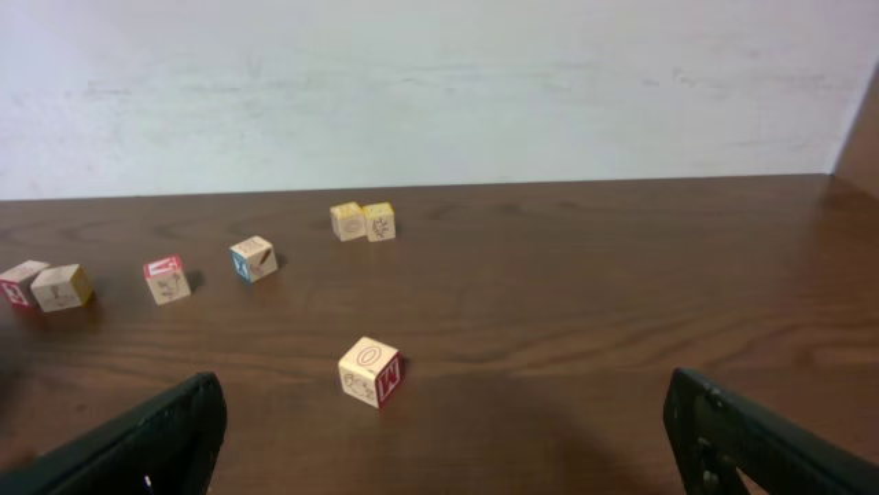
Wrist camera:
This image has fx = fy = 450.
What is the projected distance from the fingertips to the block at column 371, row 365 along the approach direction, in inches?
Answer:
Roughly 6.3in ahead of the tips.
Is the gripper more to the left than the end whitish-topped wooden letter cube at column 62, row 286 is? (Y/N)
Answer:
N
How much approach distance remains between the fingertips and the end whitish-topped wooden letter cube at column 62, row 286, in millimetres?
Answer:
Looks like 261mm.
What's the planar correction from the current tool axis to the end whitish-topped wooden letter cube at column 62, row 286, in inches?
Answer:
Move 12.9in left and 4.8in down.
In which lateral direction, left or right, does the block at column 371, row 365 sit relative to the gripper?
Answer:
For the block at column 371, row 365, it's left.
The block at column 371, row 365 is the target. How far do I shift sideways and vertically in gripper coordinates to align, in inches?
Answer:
It's 1.7in left and 4.7in down.
